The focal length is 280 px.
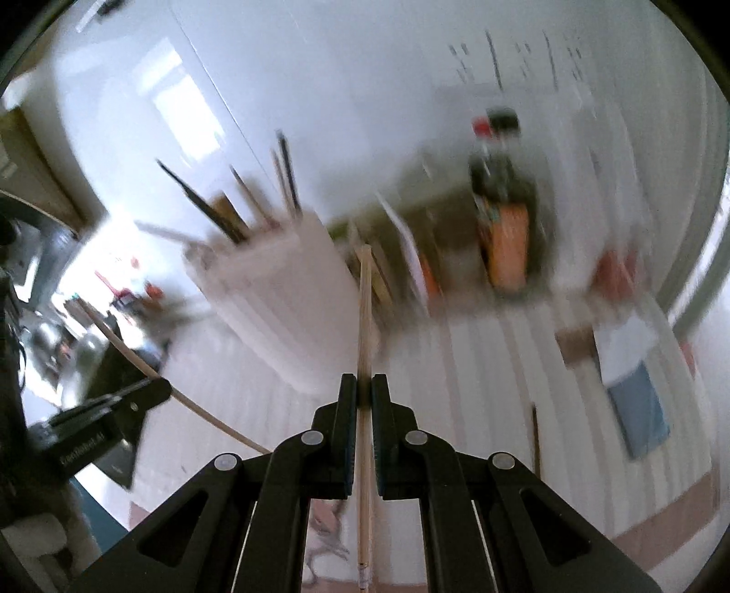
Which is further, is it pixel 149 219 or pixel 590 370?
pixel 149 219

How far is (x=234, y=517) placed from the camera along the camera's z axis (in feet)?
0.168

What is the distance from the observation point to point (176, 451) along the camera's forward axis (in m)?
0.365

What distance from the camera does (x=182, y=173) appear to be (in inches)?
13.07

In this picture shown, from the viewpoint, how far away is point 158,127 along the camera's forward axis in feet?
0.858

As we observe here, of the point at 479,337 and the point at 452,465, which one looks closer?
the point at 452,465

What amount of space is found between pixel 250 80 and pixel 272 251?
0.792ft

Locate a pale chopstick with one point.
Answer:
[364, 319]

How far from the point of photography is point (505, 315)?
0.338 m

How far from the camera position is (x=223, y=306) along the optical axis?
22.5 cm

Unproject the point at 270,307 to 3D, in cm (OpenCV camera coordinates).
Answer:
(-8.3, -0.1, 23.4)

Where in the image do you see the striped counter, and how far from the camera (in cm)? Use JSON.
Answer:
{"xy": [479, 388], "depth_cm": 29.6}

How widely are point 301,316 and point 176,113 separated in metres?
0.349

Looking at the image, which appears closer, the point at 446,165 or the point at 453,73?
the point at 453,73

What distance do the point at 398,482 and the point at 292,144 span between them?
0.382m

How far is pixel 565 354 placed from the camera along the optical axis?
0.900 ft

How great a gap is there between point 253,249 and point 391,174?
0.704 feet

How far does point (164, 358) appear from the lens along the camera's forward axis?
536mm

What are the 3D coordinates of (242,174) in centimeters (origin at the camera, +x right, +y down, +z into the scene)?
(-18.0, -19.5, 34.9)
